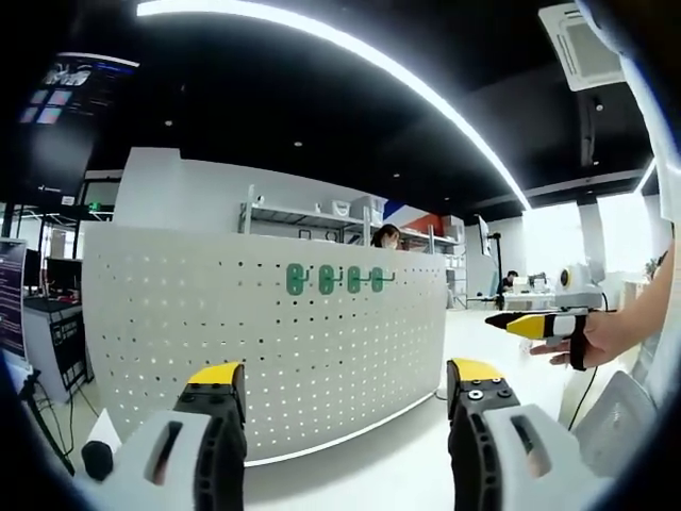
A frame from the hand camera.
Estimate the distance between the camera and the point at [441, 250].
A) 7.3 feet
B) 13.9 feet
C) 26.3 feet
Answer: B
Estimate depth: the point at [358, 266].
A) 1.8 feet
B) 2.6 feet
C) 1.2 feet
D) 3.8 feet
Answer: C
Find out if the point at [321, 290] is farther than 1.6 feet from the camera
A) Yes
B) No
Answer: B
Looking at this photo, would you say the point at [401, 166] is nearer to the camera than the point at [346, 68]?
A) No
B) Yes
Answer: A
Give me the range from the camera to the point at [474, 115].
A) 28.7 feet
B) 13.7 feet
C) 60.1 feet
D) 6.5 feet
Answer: D
